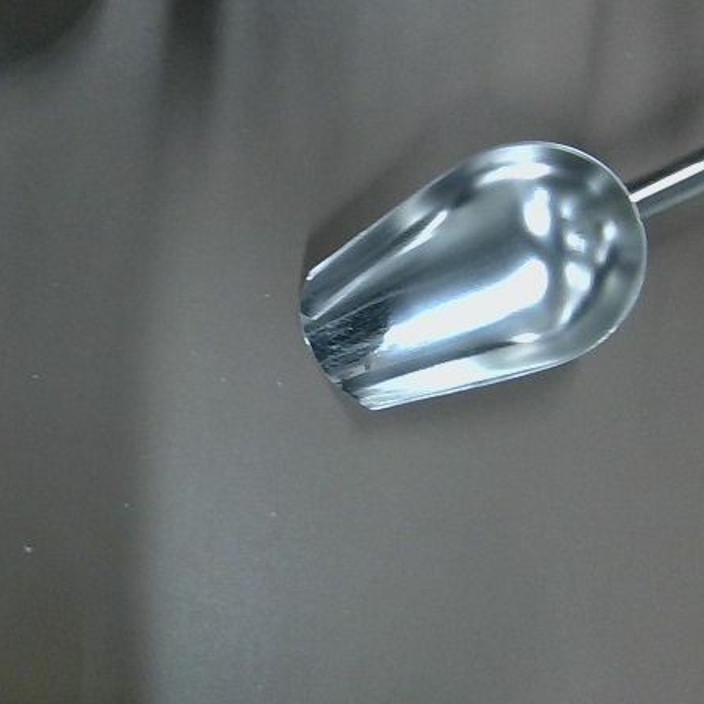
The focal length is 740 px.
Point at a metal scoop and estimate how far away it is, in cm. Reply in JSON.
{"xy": [509, 264], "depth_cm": 32.3}
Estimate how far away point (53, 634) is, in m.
0.355
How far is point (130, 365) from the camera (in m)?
0.348
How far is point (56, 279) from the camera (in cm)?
34.4
